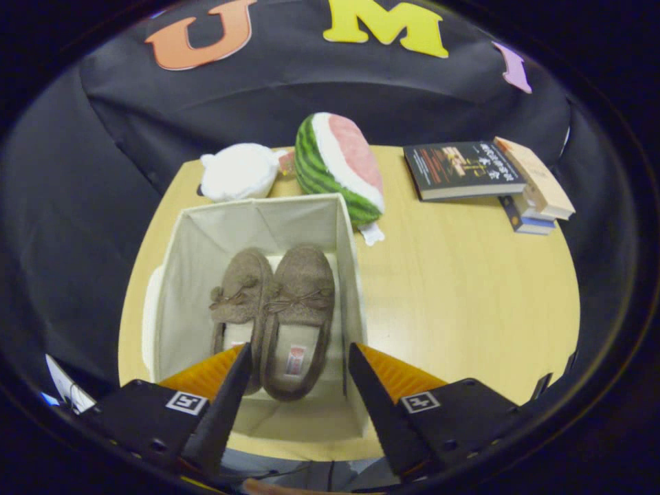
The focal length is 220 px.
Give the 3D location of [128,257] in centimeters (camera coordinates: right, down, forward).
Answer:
(-79.0, 4.1, 60.0)

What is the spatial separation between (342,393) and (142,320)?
1.294ft

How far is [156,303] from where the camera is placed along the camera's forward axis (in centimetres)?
16.6

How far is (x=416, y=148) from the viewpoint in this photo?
0.47 metres

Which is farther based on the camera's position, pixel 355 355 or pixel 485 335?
pixel 485 335

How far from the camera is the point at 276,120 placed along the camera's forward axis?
54.3cm

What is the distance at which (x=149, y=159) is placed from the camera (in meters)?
0.55

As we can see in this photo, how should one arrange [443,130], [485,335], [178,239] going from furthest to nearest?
[443,130]
[485,335]
[178,239]

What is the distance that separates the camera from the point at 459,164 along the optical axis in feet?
1.30

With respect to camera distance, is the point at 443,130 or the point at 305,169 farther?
the point at 443,130

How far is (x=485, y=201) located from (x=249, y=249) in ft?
1.79

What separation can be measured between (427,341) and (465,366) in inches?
3.80

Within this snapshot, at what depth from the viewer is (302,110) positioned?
519 mm

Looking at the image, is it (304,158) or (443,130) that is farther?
(443,130)

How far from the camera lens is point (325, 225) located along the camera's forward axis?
27.7 cm

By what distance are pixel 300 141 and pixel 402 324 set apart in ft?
1.29

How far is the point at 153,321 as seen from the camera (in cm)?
15.6

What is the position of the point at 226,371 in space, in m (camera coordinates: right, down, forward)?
(-0.053, 0.077, 0.091)

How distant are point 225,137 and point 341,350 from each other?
0.72m

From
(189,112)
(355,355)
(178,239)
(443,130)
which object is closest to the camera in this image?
(355,355)

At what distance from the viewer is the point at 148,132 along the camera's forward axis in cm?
44.2

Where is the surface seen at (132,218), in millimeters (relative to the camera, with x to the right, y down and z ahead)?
(-759, -135, 594)

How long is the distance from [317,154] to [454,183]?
279mm
